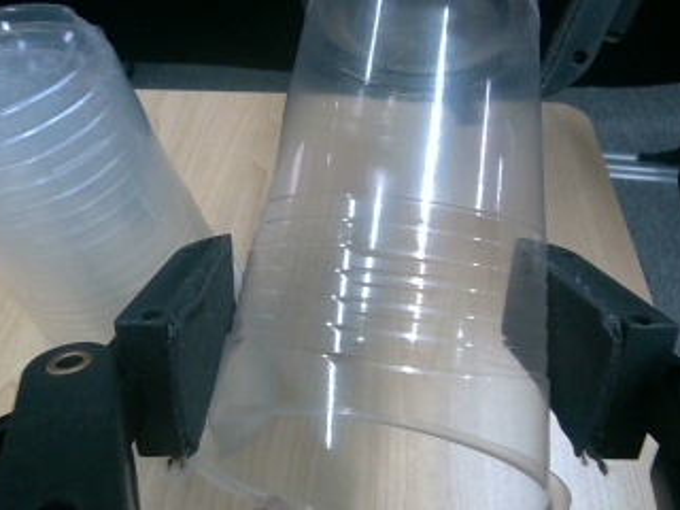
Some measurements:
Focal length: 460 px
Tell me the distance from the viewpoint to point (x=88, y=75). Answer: Approx. 9.3 cm
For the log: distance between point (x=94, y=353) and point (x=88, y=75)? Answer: Approx. 5.9 cm
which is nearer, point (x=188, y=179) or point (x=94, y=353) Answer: Point (x=94, y=353)
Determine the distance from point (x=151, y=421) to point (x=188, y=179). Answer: Approx. 28.9 cm
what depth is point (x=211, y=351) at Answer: Approx. 8.4 cm
